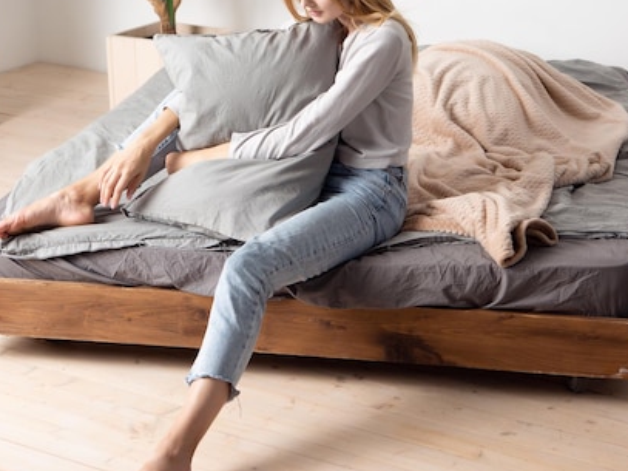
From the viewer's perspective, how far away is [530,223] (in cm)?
265

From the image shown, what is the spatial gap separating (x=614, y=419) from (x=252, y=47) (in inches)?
46.8

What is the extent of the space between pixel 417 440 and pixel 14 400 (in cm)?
88

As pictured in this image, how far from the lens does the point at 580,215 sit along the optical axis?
2860 mm

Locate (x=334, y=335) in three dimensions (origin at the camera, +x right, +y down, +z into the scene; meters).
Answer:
(0.04, 0.22, 2.68)

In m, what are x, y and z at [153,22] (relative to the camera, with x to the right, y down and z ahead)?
(-0.66, -0.87, 4.97)

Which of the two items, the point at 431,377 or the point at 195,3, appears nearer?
the point at 431,377

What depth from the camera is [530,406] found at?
261 centimetres

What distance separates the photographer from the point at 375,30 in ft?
8.53

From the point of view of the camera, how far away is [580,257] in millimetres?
2618

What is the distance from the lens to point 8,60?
17.5ft

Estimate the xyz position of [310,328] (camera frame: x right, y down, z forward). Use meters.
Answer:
(-0.01, 0.21, 2.68)

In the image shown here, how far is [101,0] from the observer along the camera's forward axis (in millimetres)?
5210

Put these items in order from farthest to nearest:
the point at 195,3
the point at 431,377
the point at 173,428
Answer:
the point at 195,3
the point at 431,377
the point at 173,428

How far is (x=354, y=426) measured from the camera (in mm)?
2540

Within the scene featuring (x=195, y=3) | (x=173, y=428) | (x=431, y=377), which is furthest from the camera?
(x=195, y=3)

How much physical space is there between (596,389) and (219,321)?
0.89 meters

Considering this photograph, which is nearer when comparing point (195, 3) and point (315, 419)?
point (315, 419)

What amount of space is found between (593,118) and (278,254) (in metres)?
1.48

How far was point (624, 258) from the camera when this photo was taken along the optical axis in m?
2.60

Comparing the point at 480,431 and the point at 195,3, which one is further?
the point at 195,3

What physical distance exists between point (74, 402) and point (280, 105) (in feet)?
2.65

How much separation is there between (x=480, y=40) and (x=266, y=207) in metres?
1.31
